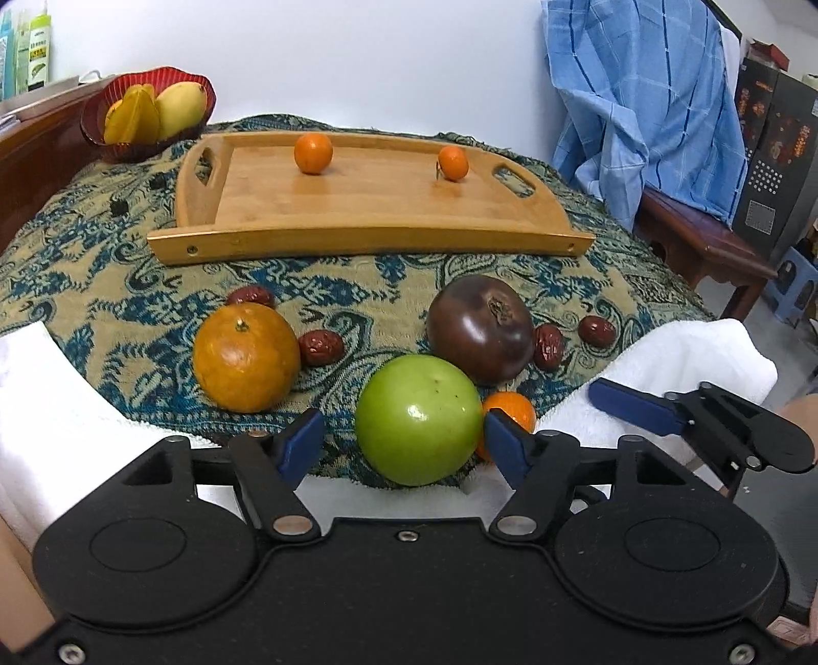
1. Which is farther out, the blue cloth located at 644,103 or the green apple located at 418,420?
The blue cloth is farther.
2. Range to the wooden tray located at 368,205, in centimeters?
32.8 cm, roughly.
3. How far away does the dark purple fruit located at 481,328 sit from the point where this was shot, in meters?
I'd estimate 0.201 m.
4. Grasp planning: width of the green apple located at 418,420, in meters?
Best guess: 0.051 m.
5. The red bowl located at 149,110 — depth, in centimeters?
Depth: 35.1 cm.
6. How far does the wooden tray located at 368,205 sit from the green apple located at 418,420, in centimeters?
roughly 24.1 cm
